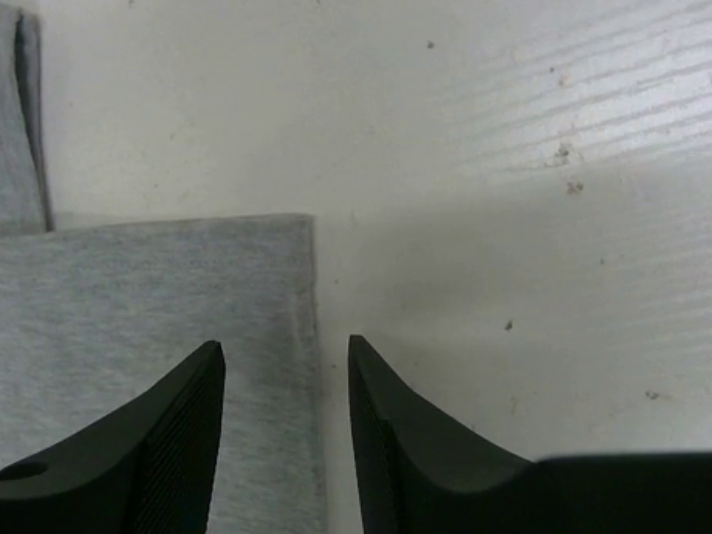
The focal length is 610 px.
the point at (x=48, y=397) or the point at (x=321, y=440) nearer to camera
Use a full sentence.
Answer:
Between the point at (x=48, y=397) and the point at (x=321, y=440), the one more in the foreground is the point at (x=321, y=440).
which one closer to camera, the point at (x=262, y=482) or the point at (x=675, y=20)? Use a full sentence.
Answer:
The point at (x=262, y=482) and the point at (x=675, y=20) differ in depth, and the closer of them is the point at (x=675, y=20).
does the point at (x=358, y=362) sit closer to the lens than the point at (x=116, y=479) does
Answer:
Nope.
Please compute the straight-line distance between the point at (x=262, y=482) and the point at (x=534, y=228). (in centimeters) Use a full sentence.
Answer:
The distance of the point at (x=262, y=482) from the point at (x=534, y=228) is about 10.8 cm.
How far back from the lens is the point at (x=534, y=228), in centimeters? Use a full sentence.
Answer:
The camera is separated from the point at (x=534, y=228) by 14.7 cm.
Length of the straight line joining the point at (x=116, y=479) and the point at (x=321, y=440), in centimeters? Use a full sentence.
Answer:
The distance separating the point at (x=116, y=479) and the point at (x=321, y=440) is roughly 10.8 cm.
